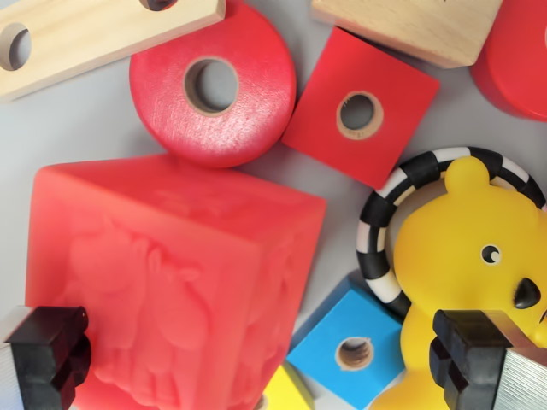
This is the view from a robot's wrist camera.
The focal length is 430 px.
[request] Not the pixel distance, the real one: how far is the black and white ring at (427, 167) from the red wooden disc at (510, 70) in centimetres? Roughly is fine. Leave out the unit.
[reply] 3
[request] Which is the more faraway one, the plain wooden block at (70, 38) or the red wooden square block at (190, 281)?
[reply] plain wooden block
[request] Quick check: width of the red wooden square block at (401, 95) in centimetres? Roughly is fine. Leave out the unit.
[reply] 3
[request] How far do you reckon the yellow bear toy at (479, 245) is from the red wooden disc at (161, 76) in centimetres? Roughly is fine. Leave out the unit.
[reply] 10
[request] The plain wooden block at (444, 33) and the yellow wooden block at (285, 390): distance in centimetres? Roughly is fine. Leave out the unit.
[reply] 13
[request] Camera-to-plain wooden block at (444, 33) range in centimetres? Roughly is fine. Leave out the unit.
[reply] 11
